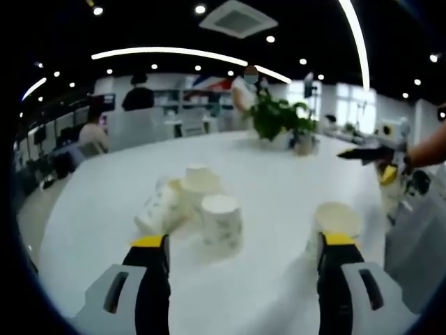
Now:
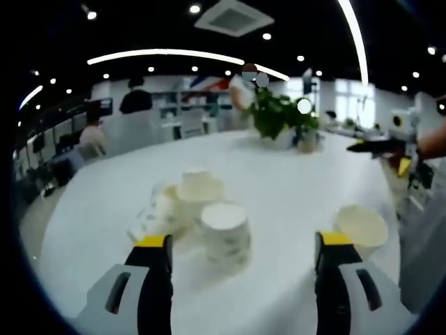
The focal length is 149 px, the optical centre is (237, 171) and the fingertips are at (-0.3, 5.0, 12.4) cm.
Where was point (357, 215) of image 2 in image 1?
[336, 211]
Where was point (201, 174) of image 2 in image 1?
[201, 170]
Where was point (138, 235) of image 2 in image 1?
[145, 221]
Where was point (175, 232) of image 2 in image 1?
[176, 222]
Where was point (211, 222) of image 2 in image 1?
[210, 209]
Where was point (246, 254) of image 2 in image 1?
[238, 239]
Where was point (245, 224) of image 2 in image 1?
[238, 212]
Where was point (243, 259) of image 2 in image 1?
[235, 244]
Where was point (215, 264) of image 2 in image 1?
[211, 246]
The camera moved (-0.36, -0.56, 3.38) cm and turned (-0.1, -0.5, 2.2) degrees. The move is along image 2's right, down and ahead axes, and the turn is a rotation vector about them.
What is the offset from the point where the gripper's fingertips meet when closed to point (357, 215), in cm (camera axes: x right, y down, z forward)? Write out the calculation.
In image 1: (336, 211)
Lens distortion: too large to triangulate
Estimated depth ≈ 13.4 cm
Right of the camera ≈ 14.9 cm
Down from the camera ≈ 5.4 cm
Offset = (right, down, depth) - fingertips = (14.9, 5.4, 13.4) - (-0.3, 5.0, 12.4) = (15.2, 0.4, 1.0) cm
Between the fingers? no
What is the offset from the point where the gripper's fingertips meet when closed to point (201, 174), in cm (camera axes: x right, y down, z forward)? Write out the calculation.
In image 1: (201, 170)
Lens distortion: small
With the camera's turn undone = (201, 170) rotated by (0.1, 0.5, -2.2) degrees = (202, 171)
Shift in y = 171 - 174 = -3 px, too small to triangulate
Estimated depth ≈ 26.1 cm
Right of the camera ≈ -6.5 cm
Down from the camera ≈ 0.6 cm
Offset = (right, down, depth) - fingertips = (-6.5, 0.6, 26.1) - (-0.3, 5.0, 12.4) = (-6.2, -4.4, 13.7) cm
Between the fingers? no
